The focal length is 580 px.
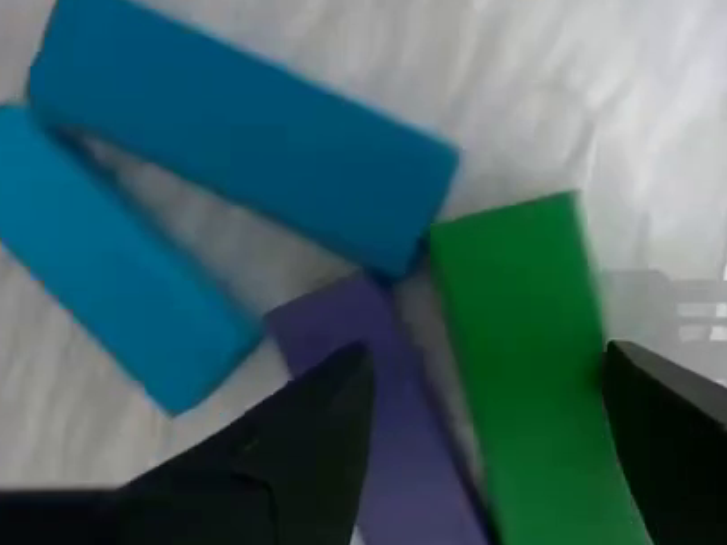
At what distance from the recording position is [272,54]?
0.443 feet

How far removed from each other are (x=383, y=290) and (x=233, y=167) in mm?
40

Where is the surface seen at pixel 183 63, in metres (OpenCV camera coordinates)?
(-0.037, -0.043, 0.124)

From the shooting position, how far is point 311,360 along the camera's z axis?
0.387ft

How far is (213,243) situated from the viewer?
0.461 ft

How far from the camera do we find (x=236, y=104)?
0.400 feet

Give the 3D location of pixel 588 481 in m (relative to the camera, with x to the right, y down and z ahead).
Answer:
(0.044, 0.041, 0.108)

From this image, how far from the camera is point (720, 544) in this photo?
64 mm

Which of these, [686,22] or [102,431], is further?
[102,431]

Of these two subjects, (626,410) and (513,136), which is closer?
(626,410)

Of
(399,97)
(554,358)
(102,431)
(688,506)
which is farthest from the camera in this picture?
(102,431)

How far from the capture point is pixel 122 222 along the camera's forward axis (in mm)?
131

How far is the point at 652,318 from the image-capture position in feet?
0.39

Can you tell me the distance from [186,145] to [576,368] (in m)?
0.09

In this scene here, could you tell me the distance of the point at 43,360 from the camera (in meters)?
0.15

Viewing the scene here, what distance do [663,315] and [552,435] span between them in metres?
0.04

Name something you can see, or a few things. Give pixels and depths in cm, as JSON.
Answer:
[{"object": "purple block", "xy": [386, 406], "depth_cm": 11.7}, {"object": "green block", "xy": [529, 354], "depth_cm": 10.9}]
